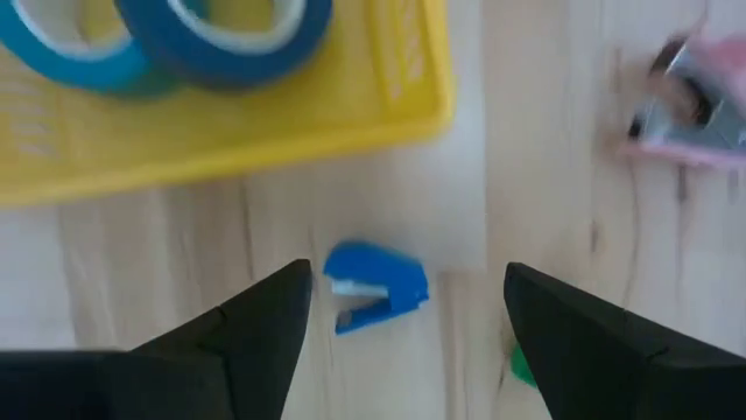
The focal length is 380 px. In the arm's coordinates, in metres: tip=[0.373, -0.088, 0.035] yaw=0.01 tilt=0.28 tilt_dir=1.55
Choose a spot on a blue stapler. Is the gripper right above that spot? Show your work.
Blue stapler: at (368, 270)
Spot straight below the gripper: (399, 252)
Offset right in the picture ~ -0.012 m
Offset up in the picture ~ -0.006 m
Picture right, in the arm's axes = (cos(yaw), sin(yaw)) = (cos(0.01), sin(0.01)) = (1.000, 0.010)
Picture up, in the arm's axes = (-sin(yaw), cos(yaw)) = (-0.010, 1.000)
Move = offset right * picture right + offset up * picture up = -0.012 * (1.000, 0.010) + (-0.006) * (-0.010, 1.000) = (-0.012, -0.006) m
Target = tip + move = (0.373, -0.088) + (-0.012, -0.006) = (0.361, -0.094) m
Distance to move = sqrt((-0.012)**2 + (-0.006)**2) = 0.013 m
Lined up (within 0.02 m)? 0.013 < 0.02, so yes
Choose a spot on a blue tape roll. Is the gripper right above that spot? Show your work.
Blue tape roll: at (107, 68)
Spot straight below the gripper: (399, 252)
Offset right in the picture ~ -0.096 m
Offset up in the picture ~ 0.063 m
Picture right, in the arm's axes = (cos(yaw), sin(yaw)) = (cos(0.01), sin(0.01)) = (1.000, 0.010)
Picture up, in the arm's axes = (-sin(yaw), cos(yaw)) = (-0.010, 1.000)
Move = offset right * picture right + offset up * picture up = -0.096 * (1.000, 0.010) + 0.063 * (-0.010, 1.000) = (-0.097, 0.062) m
Target = tip + move = (0.373, -0.088) + (-0.097, 0.062) = (0.276, -0.026) m
Distance to move = sqrt((-0.097)**2 + 0.062**2) = 0.115 m
Lined up (within 0.02 m)? 0.115 >= 0.02, so no
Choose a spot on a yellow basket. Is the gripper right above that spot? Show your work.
Yellow basket: at (89, 144)
Spot straight below the gripper: (399, 252)
Offset right in the picture ~ -0.123 m
Offset up in the picture ~ 0.041 m
Picture right, in the arm's axes = (cos(yaw), sin(yaw)) = (cos(0.01), sin(0.01)) = (1.000, 0.010)
Picture up, in the arm's axes = (-sin(yaw), cos(yaw)) = (-0.010, 1.000)
Move = offset right * picture right + offset up * picture up = -0.123 * (1.000, 0.010) + 0.041 * (-0.010, 1.000) = (-0.123, 0.040) m
Target = tip + move = (0.373, -0.088) + (-0.123, 0.040) = (0.250, -0.048) m
Distance to move = sqrt((-0.123)**2 + 0.040**2) = 0.129 m
Lined up (within 0.02 m)? 0.129 >= 0.02, so no
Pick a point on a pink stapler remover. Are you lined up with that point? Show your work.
Pink stapler remover: at (688, 130)
Spot straight below the gripper: (399, 252)
Offset right in the picture ~ 0.100 m
Offset up in the picture ~ 0.046 m
Picture right, in the arm's axes = (cos(yaw), sin(yaw)) = (cos(0.01), sin(0.01)) = (1.000, 0.010)
Picture up, in the arm's axes = (-sin(yaw), cos(yaw)) = (-0.010, 1.000)
Move = offset right * picture right + offset up * picture up = 0.100 * (1.000, 0.010) + 0.046 * (-0.010, 1.000) = (0.100, 0.047) m
Target = tip + move = (0.373, -0.088) + (0.100, 0.047) = (0.473, -0.041) m
Distance to move = sqrt(0.100**2 + 0.047**2) = 0.110 m
Lined up (within 0.02 m)? 0.110 >= 0.02, so no
